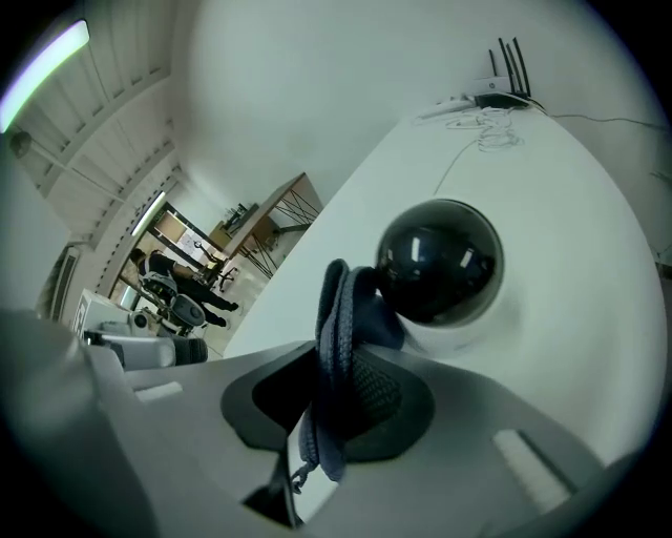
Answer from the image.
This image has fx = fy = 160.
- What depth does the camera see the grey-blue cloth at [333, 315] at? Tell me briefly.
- The grey-blue cloth at [333, 315] is at a depth of 3.0 inches.
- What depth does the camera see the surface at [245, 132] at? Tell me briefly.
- The surface at [245, 132] is at a depth of 45.9 inches.
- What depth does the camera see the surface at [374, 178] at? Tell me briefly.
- The surface at [374, 178] is at a depth of 14.5 inches.
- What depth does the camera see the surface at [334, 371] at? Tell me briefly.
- The surface at [334, 371] is at a depth of 2.6 inches.
